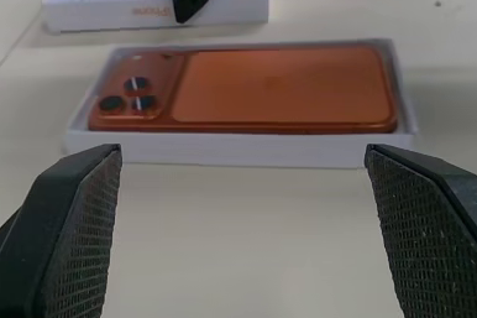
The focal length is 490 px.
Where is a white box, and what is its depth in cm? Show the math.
Location: (236, 147)
Endpoints: (82, 103), (408, 103)
Size in pixels = 408 - 82 = 326 px
Real size ≈ 17.5 cm
Distance from the camera = focal length * real size / size in pixels = 490 * 17.5 / 326 = 26.3 cm
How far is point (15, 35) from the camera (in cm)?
41.5
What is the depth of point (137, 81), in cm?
27.9
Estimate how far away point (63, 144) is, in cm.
28.7
